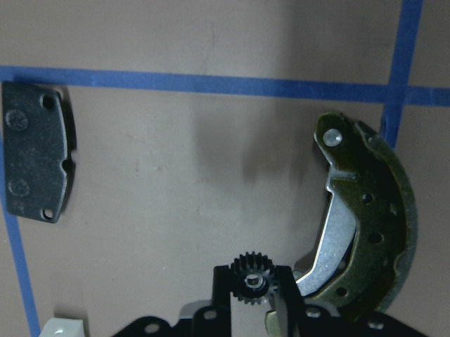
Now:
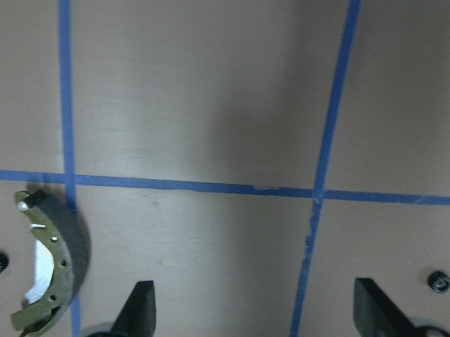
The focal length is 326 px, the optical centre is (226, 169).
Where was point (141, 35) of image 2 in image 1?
out of view
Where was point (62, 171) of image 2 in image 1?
[389, 79]
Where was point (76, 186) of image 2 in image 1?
[407, 106]
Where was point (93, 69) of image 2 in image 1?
out of view
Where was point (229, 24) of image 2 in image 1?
out of view
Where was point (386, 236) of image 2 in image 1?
out of view
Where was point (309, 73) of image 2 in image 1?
out of view
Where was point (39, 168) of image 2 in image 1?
[348, 75]
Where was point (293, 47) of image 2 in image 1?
out of view
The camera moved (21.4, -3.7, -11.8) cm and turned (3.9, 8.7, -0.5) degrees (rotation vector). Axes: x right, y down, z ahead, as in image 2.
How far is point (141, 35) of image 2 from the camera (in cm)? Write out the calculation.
Same point in image 1: out of view, so can't triangulate
Estimated depth ≈ 27.5 cm
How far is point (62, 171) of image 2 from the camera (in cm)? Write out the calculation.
Same point in image 1: (389, 79)
Lens distortion: small
Without the rotation = (389, 79) rotated by (-3.9, -8.7, 0.5) degrees = (330, 108)
Parallax in x = 330 - 62 = 268 px
Pixels from centre = 330 - 226 = 104 px
Depth = (focal length * move right - pixels from centre * move ahead) / parallax = (326 * 21.4 - 104 * (-11.8)) / 268 = (6976.4 - (-1227.2)) / 268 = 8203.6 / 268 = 30.6 cm
